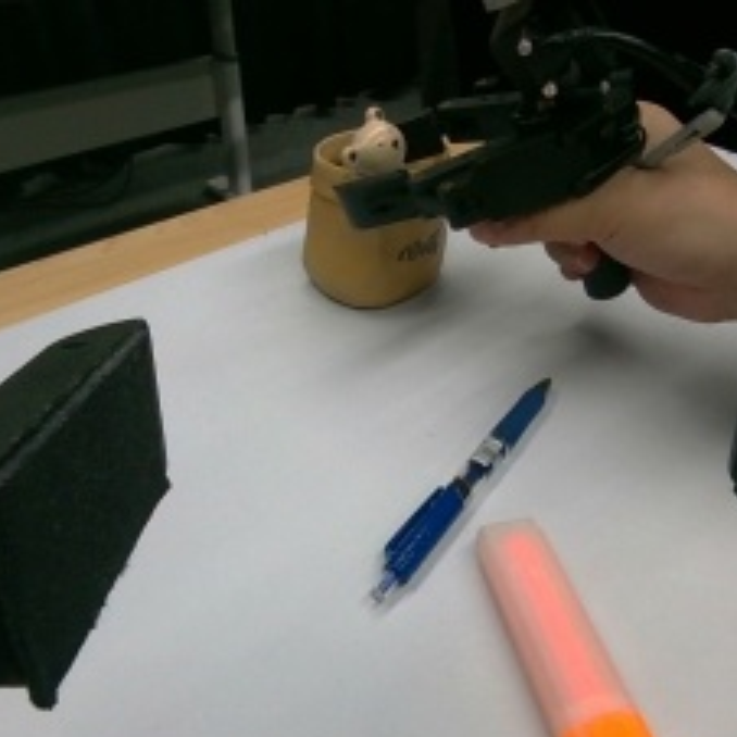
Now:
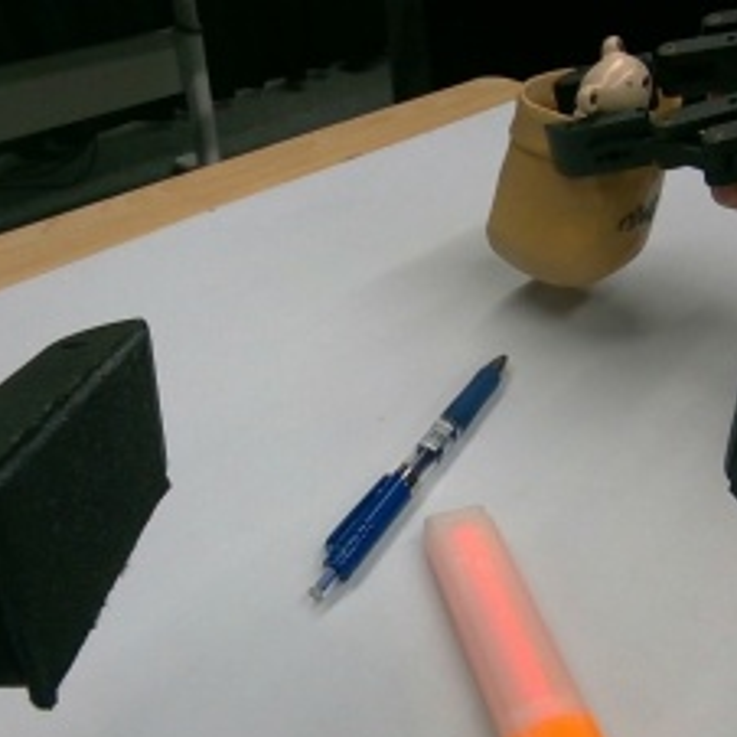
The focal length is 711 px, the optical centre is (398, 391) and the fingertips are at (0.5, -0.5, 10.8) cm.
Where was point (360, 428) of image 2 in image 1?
[410, 444]
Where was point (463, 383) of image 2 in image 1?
[510, 403]
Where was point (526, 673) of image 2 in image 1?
[577, 672]
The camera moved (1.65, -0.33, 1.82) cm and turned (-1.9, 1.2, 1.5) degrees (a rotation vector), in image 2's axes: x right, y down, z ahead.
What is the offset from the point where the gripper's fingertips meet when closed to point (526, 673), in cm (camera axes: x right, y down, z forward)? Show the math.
Match in image 1: (577, 672)
Lens distortion: small
Without the rotation = (577, 672) rotated by (1.9, -1.2, -1.5) degrees = (566, 639)
Disparity in x = 566 - 526 = 40 px
Pixels from centre = 566 - 398 = 168 px
Depth = (focal length * move right - pixels from centre * move ahead) / disparity = (711 * 1.65 - 168 * 1.82) / 40 = (1173.15 - 305.76) / 40 = 867.39 / 40 = 21.7 cm
Right of the camera = (x - centre x) * depth / focal length = (526 - 398) * 21.7 / 711 = 3.9 cm
Down from the camera = (y - centre y) * depth / focal length = (673 - 391) * 21.7 / 711 = 8.6 cm
Offset = (right, down, depth) - fingertips = (3.9, 8.6, 21.7) - (0.5, -0.5, 10.8) = (3.4, 9.1, 10.9) cm
Between the fingers? no
